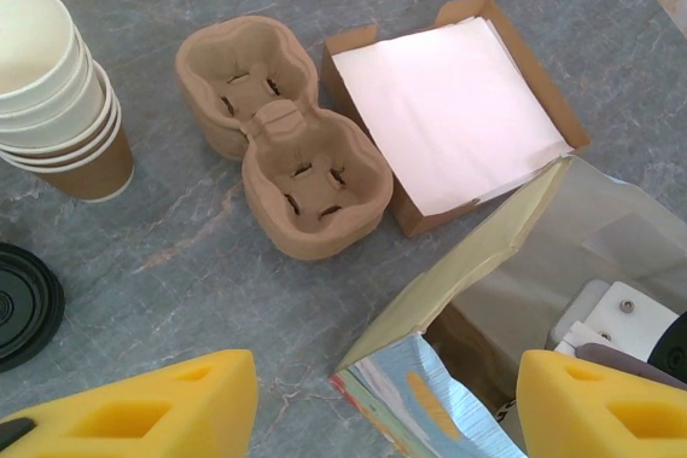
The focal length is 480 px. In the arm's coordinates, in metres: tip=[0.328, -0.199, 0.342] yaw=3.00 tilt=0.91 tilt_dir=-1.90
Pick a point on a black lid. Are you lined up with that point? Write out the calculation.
Black lid: at (30, 290)
Where the gripper would land if it went straight down: (297, 404)
Offset right in the picture ≈ -0.203 m
Offset up in the picture ≈ 0.075 m
Picture right, in the arm's axes = (cos(yaw), sin(yaw)) = (cos(3.00), sin(3.00)) = (-0.990, 0.141)
Picture up, in the arm's axes = (-sin(yaw), cos(yaw)) = (-0.141, -0.990)
Move = offset right × picture right + offset up × picture up = -0.203 × (-0.990, 0.141) + 0.075 × (-0.141, -0.990) = (0.190, -0.103) m
Goal = tip + move = (0.328, -0.199) + (0.190, -0.103) = (0.518, -0.302) m
Distance to move = √(0.190² + (-0.103)²) = 0.216 m
Lined up (within 0.02 m)? 0.216 ≥ 0.02, so no
